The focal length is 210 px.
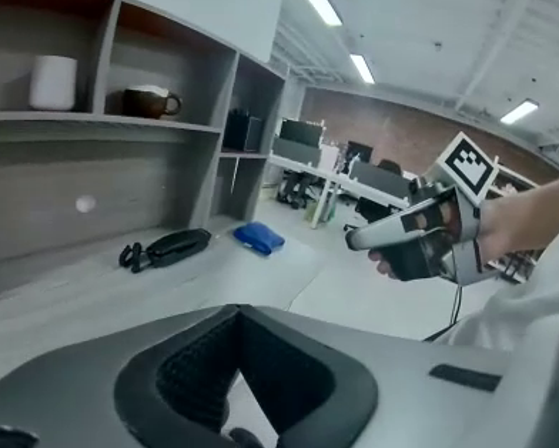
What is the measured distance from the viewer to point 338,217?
352.6 cm

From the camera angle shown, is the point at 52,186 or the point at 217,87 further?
the point at 217,87

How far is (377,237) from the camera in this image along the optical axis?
0.249 meters

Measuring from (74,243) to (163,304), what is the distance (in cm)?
30.8

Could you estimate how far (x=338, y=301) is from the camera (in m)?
1.731

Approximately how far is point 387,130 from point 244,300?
15.428 ft

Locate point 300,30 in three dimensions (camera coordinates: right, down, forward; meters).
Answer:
(0.436, -2.810, 2.489)

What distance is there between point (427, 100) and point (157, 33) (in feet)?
16.222

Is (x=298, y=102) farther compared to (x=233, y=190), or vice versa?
(x=298, y=102)

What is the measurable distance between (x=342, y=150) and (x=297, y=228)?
3.807 feet

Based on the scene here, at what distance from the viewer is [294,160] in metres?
2.694

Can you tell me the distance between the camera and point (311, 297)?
66.26 inches

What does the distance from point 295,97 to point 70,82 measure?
4.980 metres

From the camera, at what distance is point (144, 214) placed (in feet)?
1.840

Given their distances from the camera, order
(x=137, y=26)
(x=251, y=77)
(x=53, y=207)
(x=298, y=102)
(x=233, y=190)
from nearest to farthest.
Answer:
(x=137, y=26)
(x=53, y=207)
(x=251, y=77)
(x=233, y=190)
(x=298, y=102)

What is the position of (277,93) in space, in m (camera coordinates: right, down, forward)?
(0.006, -0.444, 0.661)

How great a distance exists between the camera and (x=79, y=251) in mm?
391

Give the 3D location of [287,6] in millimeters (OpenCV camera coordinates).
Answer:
(234, -2649, 1918)

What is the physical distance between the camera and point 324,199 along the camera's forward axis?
2656 mm

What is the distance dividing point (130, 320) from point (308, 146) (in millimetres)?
2643

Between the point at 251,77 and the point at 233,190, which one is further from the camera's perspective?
the point at 233,190

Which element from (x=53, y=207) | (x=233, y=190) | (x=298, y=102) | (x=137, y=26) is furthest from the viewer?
(x=298, y=102)

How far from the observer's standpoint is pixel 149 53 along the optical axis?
353 millimetres
